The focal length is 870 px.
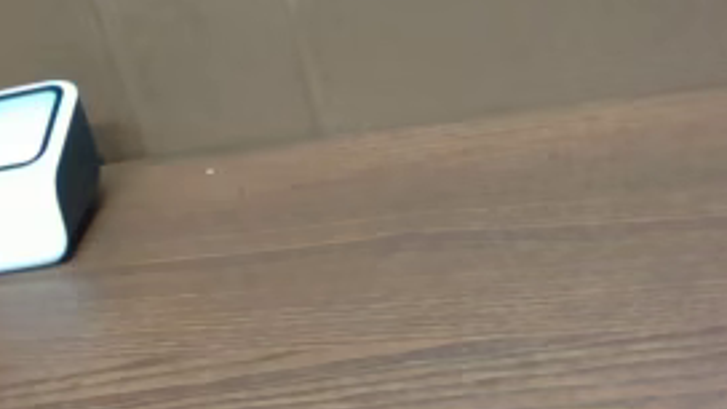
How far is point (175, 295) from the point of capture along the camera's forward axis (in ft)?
1.62

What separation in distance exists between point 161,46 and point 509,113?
0.26m

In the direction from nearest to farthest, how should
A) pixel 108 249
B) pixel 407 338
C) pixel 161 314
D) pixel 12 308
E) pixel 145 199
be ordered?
pixel 407 338 → pixel 161 314 → pixel 12 308 → pixel 108 249 → pixel 145 199

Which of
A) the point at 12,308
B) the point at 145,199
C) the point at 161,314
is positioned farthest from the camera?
the point at 145,199

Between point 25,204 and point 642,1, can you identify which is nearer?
point 25,204

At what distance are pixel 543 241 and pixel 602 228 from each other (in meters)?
0.03

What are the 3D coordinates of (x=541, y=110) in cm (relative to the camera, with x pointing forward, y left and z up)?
(61.6, -12.2, 6.6)

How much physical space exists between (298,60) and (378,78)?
0.06 meters

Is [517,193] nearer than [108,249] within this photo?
Yes

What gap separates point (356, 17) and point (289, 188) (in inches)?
5.16

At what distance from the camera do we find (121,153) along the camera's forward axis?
0.70 metres

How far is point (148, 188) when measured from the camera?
63.3 cm

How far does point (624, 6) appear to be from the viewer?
58.0 centimetres

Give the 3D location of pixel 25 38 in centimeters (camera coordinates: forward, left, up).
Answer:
(65.8, 26.7, 13.1)

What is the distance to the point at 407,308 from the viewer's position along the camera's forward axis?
1.450 feet

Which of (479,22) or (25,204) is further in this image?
(479,22)

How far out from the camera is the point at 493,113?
2.073ft

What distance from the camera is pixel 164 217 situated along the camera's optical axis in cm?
58.6

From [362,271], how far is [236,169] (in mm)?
193

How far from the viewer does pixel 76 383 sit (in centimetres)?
43.7

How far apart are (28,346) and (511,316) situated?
266 millimetres

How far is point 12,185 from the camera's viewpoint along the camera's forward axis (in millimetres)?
534

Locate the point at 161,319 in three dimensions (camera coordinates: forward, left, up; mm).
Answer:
(474, 112, -63)
